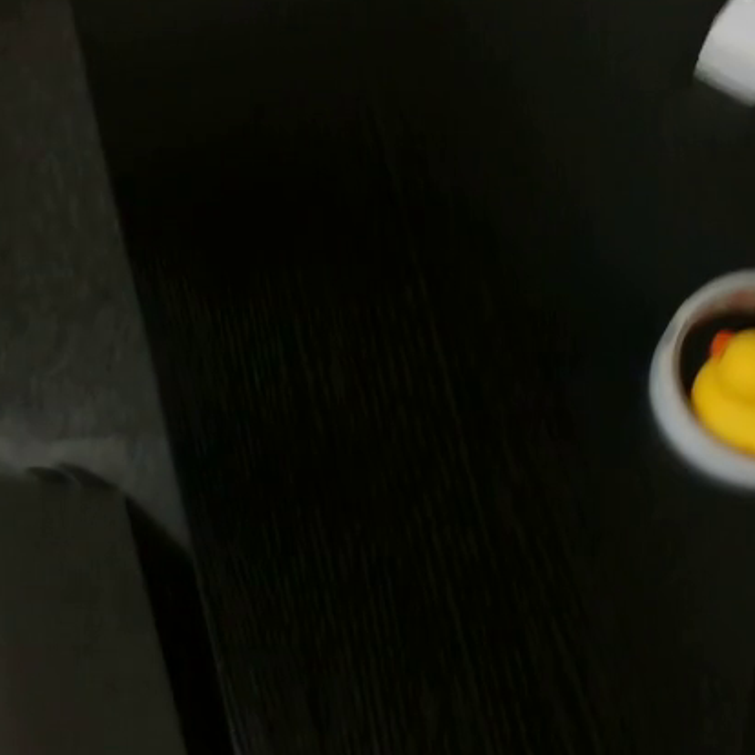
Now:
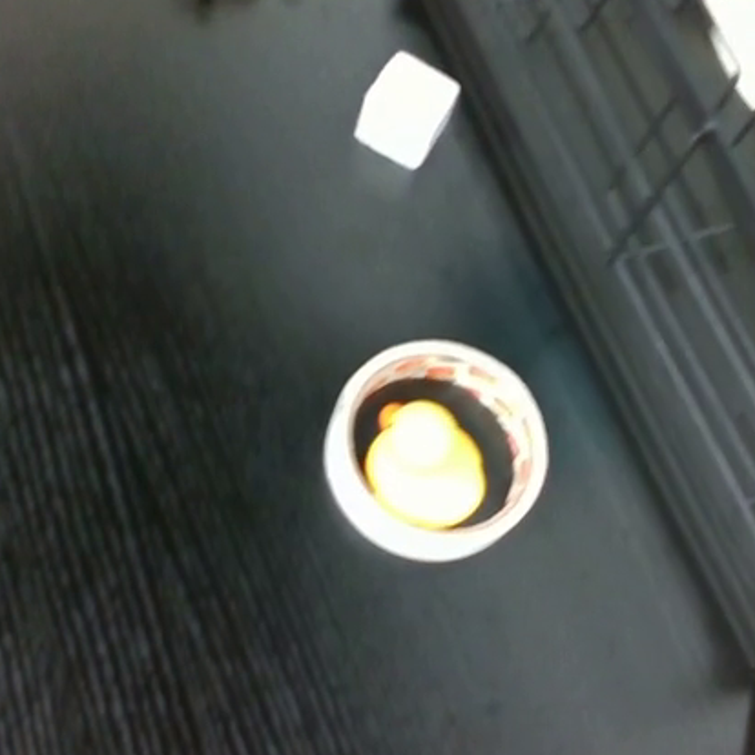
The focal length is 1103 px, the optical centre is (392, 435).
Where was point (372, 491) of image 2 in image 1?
[698, 418]
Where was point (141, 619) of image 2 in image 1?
[472, 519]
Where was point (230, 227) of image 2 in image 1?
[566, 157]
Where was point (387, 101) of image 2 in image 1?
[730, 33]
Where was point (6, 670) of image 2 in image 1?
[354, 552]
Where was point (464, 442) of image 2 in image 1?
out of view
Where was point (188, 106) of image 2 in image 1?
[531, 42]
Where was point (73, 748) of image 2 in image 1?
[410, 627]
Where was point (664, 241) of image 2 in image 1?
out of view
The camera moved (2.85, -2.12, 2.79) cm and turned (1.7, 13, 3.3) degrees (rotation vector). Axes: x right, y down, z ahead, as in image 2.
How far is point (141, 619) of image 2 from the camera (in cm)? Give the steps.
Match in image 1: (472, 519)
Lens distortion: small
With the camera's turn undone = (472, 519) rotated by (-1.7, -13, -3.3) degrees = (226, 556)
Shift in x = 226 - 141 = 85 px
Pixels from centre = 226 - 392 = -166 px
Depth = (focal length * move right - pixels from centre * move ahead) / shift = (1103 * 2.85 - (-166) * 2.79) / 85 = (3143.55 - (-463.14)) / 85 = 3606.69 / 85 = 42.4 cm
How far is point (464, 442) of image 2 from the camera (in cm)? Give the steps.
Match in image 1: out of view, so can't triangulate
Depth by eye ~ 47.0 cm
